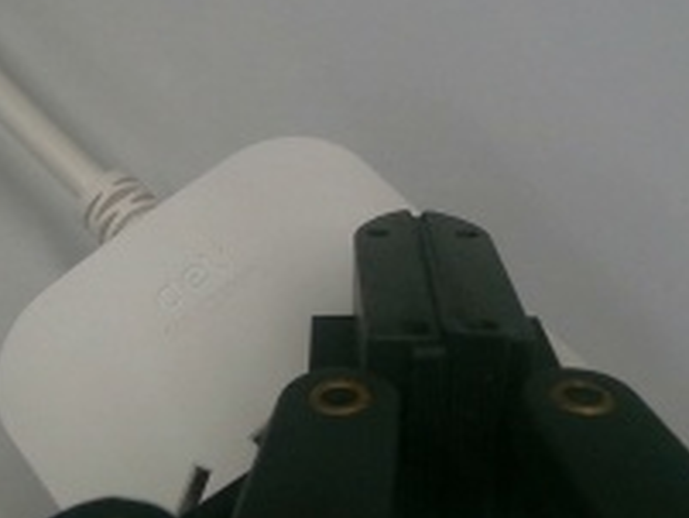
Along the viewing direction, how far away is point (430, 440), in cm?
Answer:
7.6 cm
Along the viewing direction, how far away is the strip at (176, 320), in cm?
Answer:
11.1 cm
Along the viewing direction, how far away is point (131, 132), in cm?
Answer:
16.2 cm
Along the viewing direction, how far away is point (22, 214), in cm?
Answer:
15.2 cm
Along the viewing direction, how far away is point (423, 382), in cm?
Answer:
7.4 cm
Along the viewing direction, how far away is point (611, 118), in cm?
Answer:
16.7 cm
